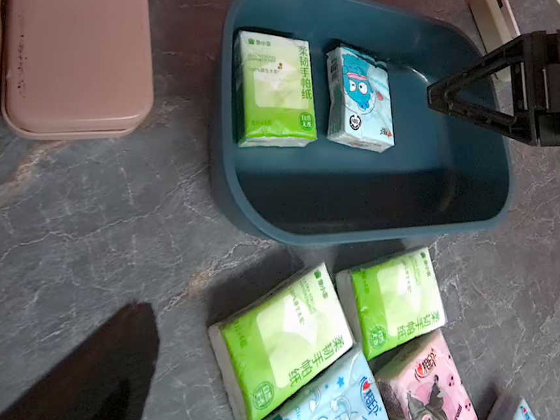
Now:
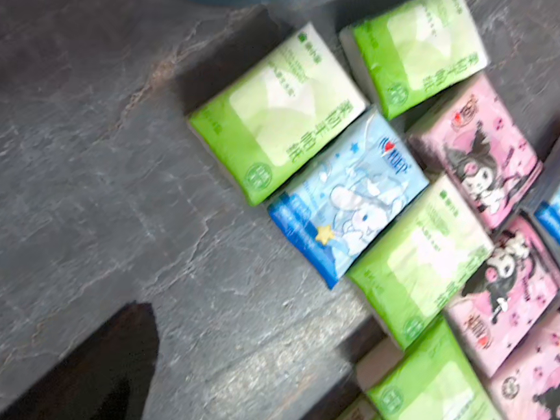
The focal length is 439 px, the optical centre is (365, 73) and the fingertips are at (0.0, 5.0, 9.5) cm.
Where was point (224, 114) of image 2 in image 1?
[250, 330]
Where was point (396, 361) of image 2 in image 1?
out of view
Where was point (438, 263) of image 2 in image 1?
out of view
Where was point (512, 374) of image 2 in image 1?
out of view
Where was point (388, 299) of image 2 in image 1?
out of view
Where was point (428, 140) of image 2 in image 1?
[395, 386]
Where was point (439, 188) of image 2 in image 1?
out of view
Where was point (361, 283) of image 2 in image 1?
out of view
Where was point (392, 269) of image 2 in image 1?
out of view
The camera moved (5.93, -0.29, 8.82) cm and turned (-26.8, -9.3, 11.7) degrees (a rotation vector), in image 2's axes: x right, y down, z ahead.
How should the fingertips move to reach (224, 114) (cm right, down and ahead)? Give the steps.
In image 1: (250, 330)
Lens distortion: small
With the camera's turn undone = (250, 330) rotated by (26.8, 9.3, -11.7) degrees = (361, 106)
Parallax in x = 361 - 224 = 137 px
Pixels from centre = 361 - 365 = -4 px
Depth = (focal length × move right - pixels from centre × move ahead) / parallax = (439 × 5.93 - (-4) × 8.82) / 137 = (2603.27 - (-35.28)) / 137 = 2638.55 / 137 = 19.3 cm
Right of the camera = (x - centre x) × depth / focal length = (224 - 365) × 19.3 / 439 = -6.2 cm
Down from the camera = (y - centre y) × depth / focal length = (114 - 73) × 19.3 / 439 = 1.8 cm
From the fingertips = (right, down, depth) - fingertips = (-6.2, 1.8, 19.3) - (0.0, 5.0, 9.5) = (-6.2, -3.2, 9.8) cm
Is that point where the fingertips would close? no
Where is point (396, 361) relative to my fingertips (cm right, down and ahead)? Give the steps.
In image 1: out of view, so can't triangulate
Estimated depth ≈ 22.5 cm
Right of the camera ≈ 1.6 cm
Down from the camera ≈ 13.8 cm
From the fingertips = (right, down, depth) - fingertips = (1.6, 13.8, 22.5) - (0.0, 5.0, 9.5) = (1.6, 8.8, 13.0) cm
Is that point where the fingertips would close? no
